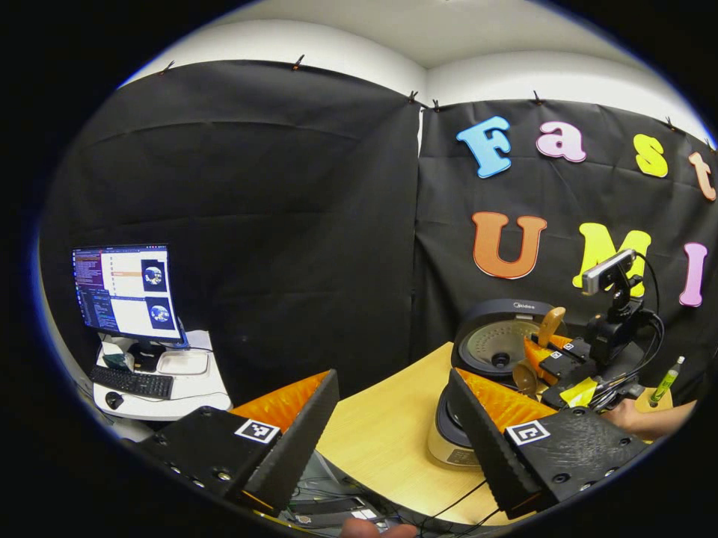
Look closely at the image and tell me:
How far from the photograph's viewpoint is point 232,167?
0.665 m

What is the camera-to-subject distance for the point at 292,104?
0.689 metres

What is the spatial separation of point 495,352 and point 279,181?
86.4cm

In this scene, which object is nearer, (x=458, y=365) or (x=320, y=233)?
(x=458, y=365)

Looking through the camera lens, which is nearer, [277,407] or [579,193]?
[277,407]

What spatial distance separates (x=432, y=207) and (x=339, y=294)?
0.610m

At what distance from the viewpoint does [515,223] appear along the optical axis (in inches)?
31.50

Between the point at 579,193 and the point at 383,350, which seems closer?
the point at 579,193

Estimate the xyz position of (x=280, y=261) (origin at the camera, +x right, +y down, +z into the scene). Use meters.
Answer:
(-0.281, -0.029, 0.825)

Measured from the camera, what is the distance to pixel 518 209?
78.3 centimetres

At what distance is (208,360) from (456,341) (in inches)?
28.57

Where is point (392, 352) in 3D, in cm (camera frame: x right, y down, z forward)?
(15.6, 47.8, 113.1)

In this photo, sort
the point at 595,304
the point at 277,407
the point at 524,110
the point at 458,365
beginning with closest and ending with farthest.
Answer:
1. the point at 277,407
2. the point at 458,365
3. the point at 595,304
4. the point at 524,110

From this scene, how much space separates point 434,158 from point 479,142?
0.242 metres

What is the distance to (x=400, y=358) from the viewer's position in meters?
1.167

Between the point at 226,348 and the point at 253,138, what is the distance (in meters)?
0.851

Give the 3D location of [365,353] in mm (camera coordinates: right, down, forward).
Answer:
(19, 445, 1055)

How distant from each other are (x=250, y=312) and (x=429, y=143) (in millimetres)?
1170

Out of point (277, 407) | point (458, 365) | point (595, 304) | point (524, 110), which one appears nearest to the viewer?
point (277, 407)

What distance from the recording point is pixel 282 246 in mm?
819

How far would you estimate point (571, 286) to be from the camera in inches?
25.33

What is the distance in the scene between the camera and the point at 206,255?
690mm

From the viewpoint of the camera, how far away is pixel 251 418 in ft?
0.266
